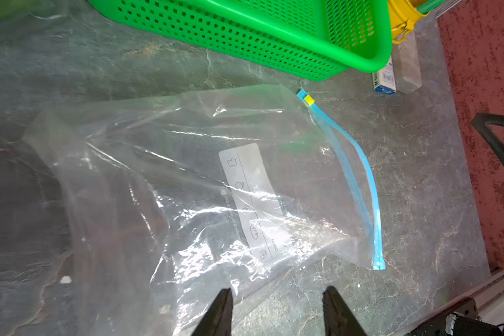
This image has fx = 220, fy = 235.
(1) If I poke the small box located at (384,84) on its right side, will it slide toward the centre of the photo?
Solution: Yes
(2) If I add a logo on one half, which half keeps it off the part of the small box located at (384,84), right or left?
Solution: Left
